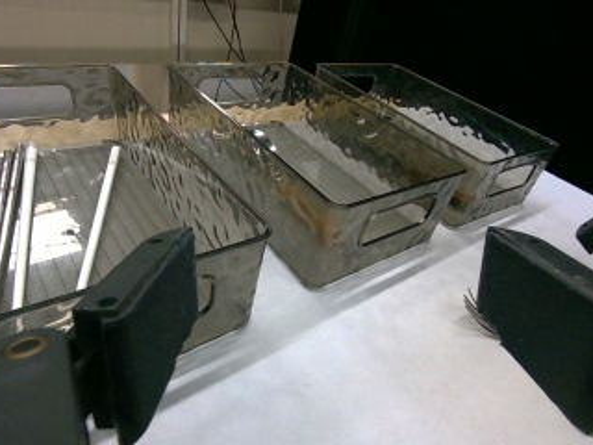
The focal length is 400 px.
Q: Between pixel (288, 123) and pixel (347, 429), which is nearer the lens?
A: pixel (347, 429)
Q: Give me the depth of pixel (128, 243). Give it in cm.
A: 29.2
Q: From the camera, how far is pixel (4, 295) (cm)?
A: 23.8
Q: the depth at pixel (540, 147) (cm)?
A: 44.1
Q: What is the distance between the camera and pixel (406, 217) (cm)?
A: 38.9
